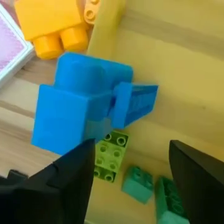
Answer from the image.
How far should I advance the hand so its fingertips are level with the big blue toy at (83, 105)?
0.6 centimetres.
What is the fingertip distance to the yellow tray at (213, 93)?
15.6 centimetres.
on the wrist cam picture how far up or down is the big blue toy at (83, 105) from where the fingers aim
2.1 centimetres up.
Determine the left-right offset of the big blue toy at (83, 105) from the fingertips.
2.7 centimetres left.
